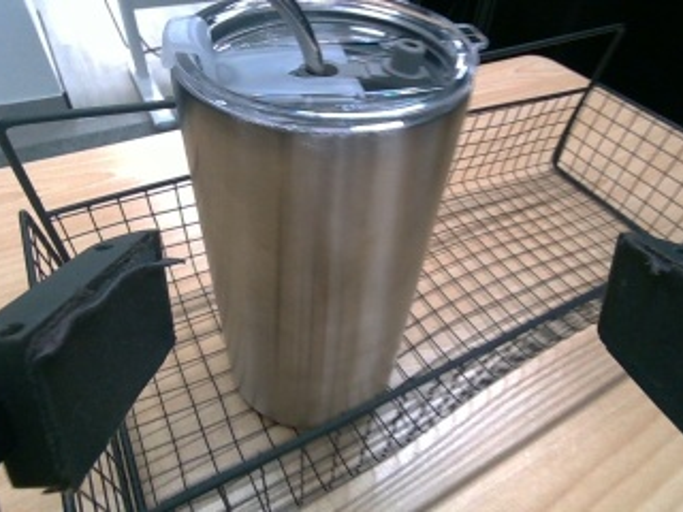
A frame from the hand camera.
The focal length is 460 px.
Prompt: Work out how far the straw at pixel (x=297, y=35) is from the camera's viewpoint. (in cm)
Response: About 13.0 centimeters.

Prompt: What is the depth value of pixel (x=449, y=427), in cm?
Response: About 22.7 centimeters.

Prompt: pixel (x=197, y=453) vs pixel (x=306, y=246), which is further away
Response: Pixel (x=197, y=453).

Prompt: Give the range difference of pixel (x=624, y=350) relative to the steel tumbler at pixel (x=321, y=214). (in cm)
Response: About -3.8 centimeters.

